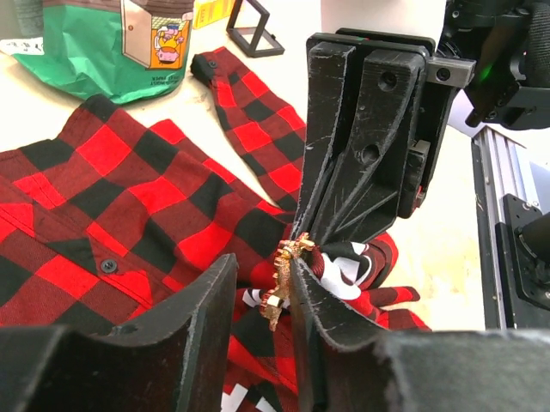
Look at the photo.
[INFO] fingertips → the bunched-up red-and-black checked flannel shirt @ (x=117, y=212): 20.7 cm
